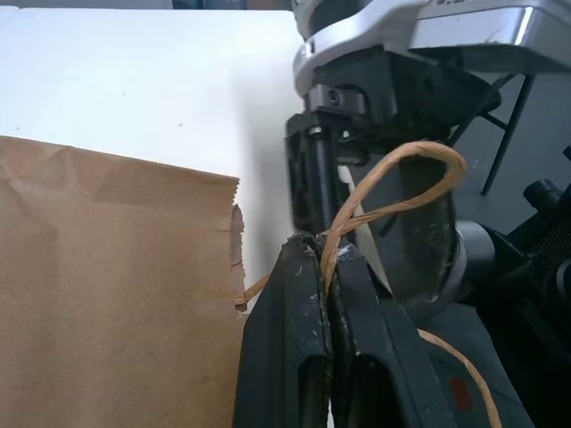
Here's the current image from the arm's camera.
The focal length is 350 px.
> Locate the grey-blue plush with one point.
There isn't a grey-blue plush in this view.
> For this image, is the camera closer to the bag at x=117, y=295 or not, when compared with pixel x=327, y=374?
No.
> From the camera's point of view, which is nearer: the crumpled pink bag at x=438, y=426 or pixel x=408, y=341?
This photo doesn't show any crumpled pink bag.
